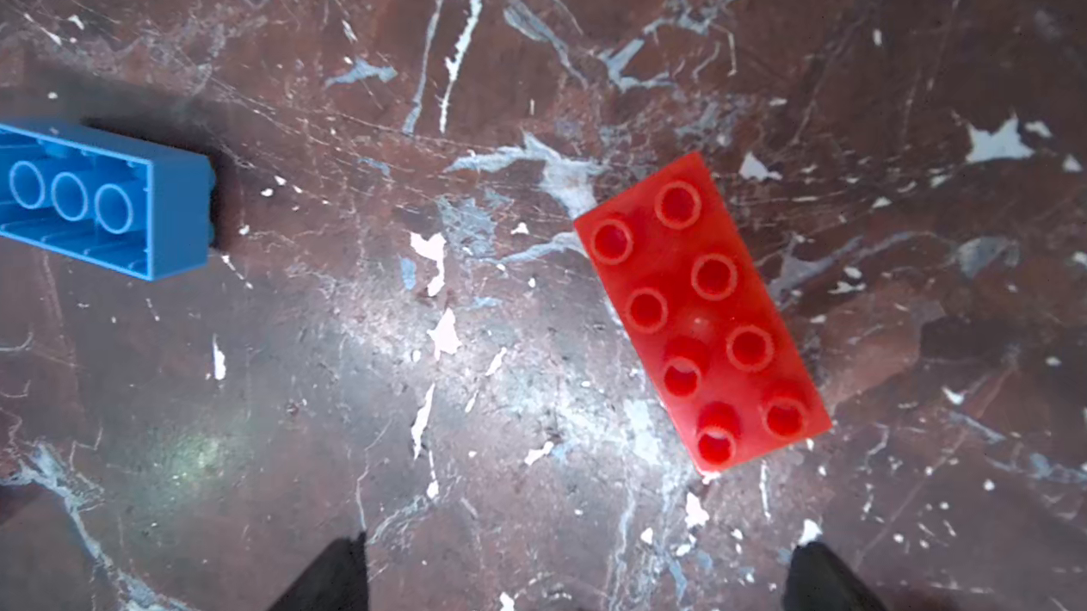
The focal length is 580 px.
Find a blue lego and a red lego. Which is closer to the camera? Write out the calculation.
Blue lego: at (88, 194), depth: about 16.4 cm
Red lego: at (662, 240), depth: about 12.8 cm
Compare the depths: 12.8 < 16.4
Answer: red lego
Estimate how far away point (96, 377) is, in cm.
20.6
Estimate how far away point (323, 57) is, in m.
0.162
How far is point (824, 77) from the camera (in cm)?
13.1
